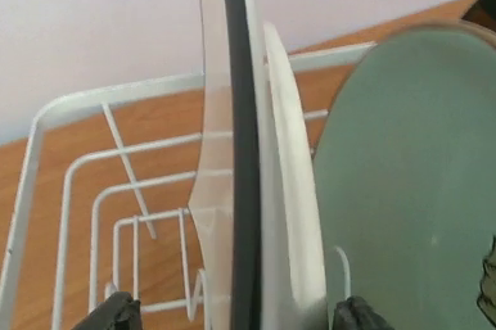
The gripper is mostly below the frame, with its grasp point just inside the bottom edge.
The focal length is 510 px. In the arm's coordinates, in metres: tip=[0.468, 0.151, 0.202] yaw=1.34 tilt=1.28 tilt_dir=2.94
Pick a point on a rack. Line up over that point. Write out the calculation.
Rack: at (72, 108)
Spot straight below the gripper: (241, 316)
Offset right in the image ~ -0.096 m
Offset up in the image ~ 0.155 m
Image right, in the arm's axes = (cos(yaw), sin(yaw)) = (cos(1.34), sin(1.34)) = (0.229, 0.973)
Image up, in the arm's axes = (-sin(yaw), cos(yaw)) = (-0.973, 0.229)
Move = offset right * image right + offset up * image up = -0.096 * (0.229, 0.973) + 0.155 * (-0.973, 0.229) = (-0.173, -0.058) m
New position = tip + move = (0.468, 0.151) + (-0.173, -0.058) = (0.295, 0.093) m
Length of the move = sqrt((-0.173)**2 + (-0.058)**2) = 0.182 m
Lined up already (within 0.02 m)? 0.182 >= 0.02, so no
